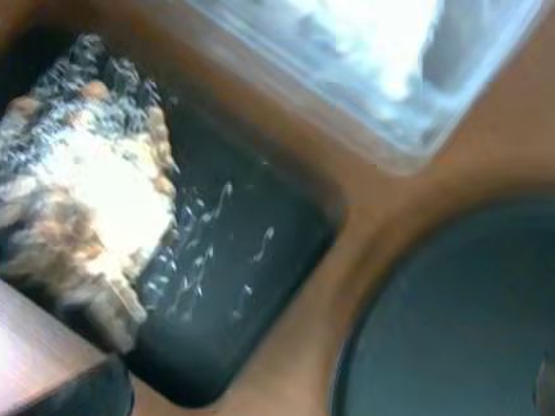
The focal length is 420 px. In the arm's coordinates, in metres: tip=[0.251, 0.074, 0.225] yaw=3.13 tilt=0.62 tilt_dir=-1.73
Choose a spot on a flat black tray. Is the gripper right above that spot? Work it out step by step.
Flat black tray: at (246, 308)
Where the gripper would land: (302, 319)
Gap right in the image ≈ -0.044 m
Gap up in the image ≈ 0.007 m
Image right, in the arm's axes = (cos(yaw), sin(yaw)) = (cos(3.13), sin(3.13)) = (-1.000, 0.012)
Image up, in the arm's axes = (-sin(yaw), cos(yaw)) = (-0.012, -1.000)
Move = gap right * image right + gap up * image up = -0.044 * (-1.000, 0.012) + 0.007 * (-0.012, -1.000) = (0.044, -0.008) m
Target = tip + move = (0.251, 0.074) + (0.044, -0.008) = (0.295, 0.066) m
Distance to move = sqrt(0.044^2 + (-0.008)^2) = 0.045 m
Lined up (within 0.02 m)? 0.045 >= 0.02, so no
